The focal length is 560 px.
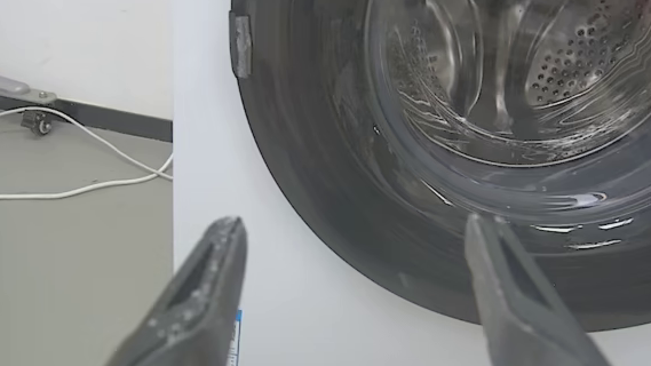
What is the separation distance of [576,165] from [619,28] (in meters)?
0.126

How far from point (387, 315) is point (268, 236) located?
15.2cm

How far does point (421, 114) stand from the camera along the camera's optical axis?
1.659 feet

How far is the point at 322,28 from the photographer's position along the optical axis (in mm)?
432

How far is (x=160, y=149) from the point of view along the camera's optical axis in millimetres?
1233

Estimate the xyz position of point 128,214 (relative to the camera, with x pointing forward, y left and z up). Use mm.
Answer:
(1014, 345, -56)

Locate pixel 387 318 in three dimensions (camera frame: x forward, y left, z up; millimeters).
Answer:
(590, -66, -145)

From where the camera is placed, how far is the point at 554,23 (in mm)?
459

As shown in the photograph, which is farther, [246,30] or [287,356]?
[287,356]

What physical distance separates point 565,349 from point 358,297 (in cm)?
52.3

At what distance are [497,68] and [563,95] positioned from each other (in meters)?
0.066

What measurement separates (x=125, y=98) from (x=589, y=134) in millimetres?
1004

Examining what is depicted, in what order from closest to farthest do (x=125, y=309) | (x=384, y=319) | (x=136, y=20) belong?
(x=384, y=319)
(x=125, y=309)
(x=136, y=20)

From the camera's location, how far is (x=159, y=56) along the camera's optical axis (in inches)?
45.76

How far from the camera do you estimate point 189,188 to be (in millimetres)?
552

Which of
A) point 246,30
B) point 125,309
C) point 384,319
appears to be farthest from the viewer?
point 125,309

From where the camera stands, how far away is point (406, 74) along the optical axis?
488mm

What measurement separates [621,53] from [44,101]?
1154mm

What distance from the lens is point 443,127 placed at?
0.516 meters

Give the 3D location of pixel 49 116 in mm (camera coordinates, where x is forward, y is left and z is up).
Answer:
(1262, 596, 145)

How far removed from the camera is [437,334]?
59.0 cm

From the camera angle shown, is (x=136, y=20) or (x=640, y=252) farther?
(x=136, y=20)

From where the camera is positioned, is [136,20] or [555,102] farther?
[136,20]
